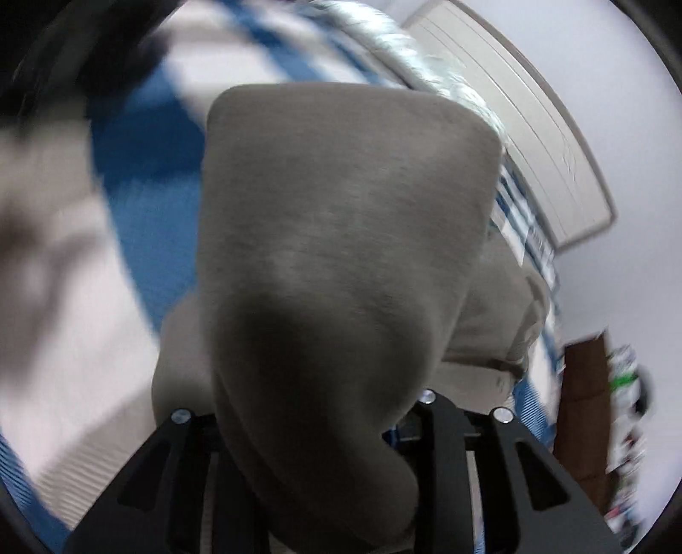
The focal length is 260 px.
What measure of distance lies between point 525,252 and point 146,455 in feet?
3.586

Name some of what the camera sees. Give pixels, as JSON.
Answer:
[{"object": "grey-brown garment", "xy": [341, 239]}]

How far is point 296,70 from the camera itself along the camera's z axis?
0.381 metres

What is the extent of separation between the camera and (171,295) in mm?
153

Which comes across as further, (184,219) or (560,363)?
(560,363)

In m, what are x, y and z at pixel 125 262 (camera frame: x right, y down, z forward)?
(-0.152, -0.017, 0.138)

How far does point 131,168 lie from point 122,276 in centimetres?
10.1

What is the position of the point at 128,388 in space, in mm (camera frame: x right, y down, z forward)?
(-132, 64, 113)

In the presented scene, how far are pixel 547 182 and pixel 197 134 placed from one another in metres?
1.705

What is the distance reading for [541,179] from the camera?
3.687ft

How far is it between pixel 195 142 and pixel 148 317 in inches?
7.02

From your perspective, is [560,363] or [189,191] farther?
[560,363]

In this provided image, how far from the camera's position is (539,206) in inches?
47.66

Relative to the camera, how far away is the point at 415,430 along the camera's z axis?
0.067 m

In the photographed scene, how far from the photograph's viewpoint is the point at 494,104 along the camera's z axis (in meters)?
1.049

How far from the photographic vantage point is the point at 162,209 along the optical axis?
0.166m

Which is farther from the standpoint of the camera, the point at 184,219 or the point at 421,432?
the point at 184,219

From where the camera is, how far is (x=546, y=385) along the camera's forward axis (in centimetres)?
52.2
